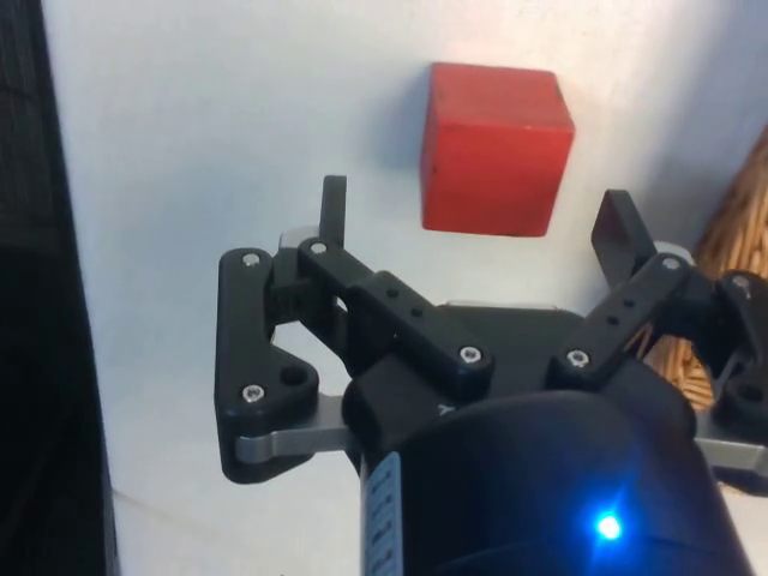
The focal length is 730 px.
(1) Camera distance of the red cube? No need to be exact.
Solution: ~10 inches
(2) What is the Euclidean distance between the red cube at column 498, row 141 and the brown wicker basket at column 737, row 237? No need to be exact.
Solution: ~4 inches
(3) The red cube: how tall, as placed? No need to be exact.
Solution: ~2 inches
